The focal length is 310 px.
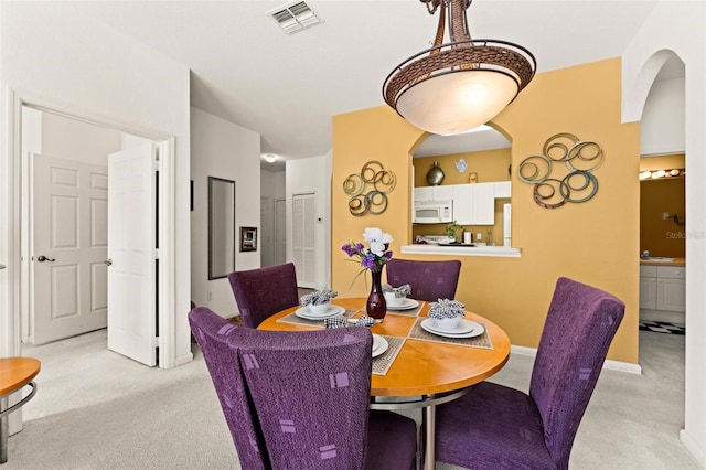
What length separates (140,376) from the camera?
2504mm

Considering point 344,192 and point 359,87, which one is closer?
point 359,87

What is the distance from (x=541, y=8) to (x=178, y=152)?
9.93 ft

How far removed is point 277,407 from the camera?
0.71 meters

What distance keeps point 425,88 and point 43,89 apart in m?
2.37

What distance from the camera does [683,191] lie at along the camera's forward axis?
4.25 metres

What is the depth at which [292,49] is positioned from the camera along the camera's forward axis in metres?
2.54

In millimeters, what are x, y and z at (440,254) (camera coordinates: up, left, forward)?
(-204, -926, 3254)

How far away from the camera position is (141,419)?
1.94 metres

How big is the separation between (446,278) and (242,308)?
1368mm

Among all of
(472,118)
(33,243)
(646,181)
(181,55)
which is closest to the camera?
(472,118)

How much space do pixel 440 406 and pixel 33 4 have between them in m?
3.23

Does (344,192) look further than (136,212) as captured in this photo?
Yes

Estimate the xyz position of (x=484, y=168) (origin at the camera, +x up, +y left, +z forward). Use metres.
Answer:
(1.15, -2.28, 5.33)

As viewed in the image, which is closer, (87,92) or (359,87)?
(87,92)

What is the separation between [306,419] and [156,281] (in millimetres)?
2586

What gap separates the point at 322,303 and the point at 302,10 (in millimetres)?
1951

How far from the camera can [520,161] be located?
2947 millimetres

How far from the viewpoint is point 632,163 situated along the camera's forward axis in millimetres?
2590

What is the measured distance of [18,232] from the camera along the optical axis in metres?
1.87

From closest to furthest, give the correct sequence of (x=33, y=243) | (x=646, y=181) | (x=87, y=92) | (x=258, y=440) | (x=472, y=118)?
(x=258, y=440), (x=472, y=118), (x=87, y=92), (x=33, y=243), (x=646, y=181)

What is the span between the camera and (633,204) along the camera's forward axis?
8.47 ft

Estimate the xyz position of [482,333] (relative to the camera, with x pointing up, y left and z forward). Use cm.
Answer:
(-43, -57, 135)
